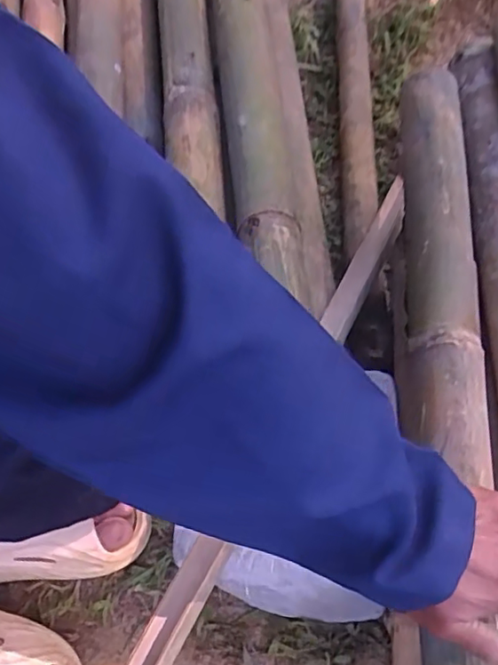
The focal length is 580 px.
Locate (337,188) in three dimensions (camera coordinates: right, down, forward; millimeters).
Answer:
(111, -171, 765)

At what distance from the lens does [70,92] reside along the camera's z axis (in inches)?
8.17

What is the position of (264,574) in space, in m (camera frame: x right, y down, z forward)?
(0.013, 0.205, 0.466)

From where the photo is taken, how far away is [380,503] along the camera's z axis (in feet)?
1.019

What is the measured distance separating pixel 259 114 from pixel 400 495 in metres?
0.570

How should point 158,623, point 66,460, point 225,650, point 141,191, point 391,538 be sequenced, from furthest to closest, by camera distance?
point 225,650, point 158,623, point 391,538, point 66,460, point 141,191

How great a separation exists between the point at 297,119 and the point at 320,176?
9.0 cm

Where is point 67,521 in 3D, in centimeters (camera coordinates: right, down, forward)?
(-15.3, 16.1, 47.6)

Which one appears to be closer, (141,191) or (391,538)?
(141,191)

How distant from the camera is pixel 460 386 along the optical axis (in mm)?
448

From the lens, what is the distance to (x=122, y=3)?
3.374 ft

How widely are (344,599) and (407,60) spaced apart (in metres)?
0.673

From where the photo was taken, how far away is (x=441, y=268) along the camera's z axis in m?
0.523

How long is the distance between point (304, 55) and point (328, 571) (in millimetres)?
786

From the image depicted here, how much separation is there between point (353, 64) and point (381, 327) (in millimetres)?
379

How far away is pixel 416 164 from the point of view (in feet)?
1.882

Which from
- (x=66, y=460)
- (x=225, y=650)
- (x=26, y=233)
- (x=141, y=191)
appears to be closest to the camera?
(x=26, y=233)

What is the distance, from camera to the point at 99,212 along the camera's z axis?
0.673 feet

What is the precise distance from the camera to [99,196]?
20.6 centimetres

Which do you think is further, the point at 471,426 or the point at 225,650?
the point at 225,650

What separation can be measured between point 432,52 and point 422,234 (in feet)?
1.378

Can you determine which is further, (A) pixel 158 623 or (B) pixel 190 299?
(A) pixel 158 623

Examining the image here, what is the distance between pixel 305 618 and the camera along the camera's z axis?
504 millimetres
